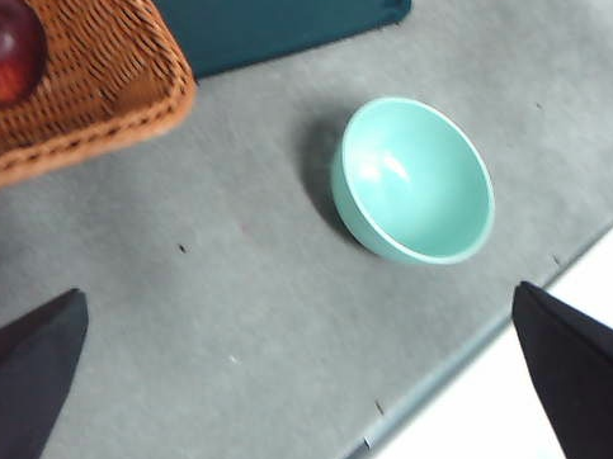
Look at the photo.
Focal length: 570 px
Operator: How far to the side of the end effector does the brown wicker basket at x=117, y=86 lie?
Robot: left 11.6 centimetres
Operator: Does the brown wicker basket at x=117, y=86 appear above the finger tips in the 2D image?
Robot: yes
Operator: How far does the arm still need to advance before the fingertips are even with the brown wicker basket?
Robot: 24.7 centimetres
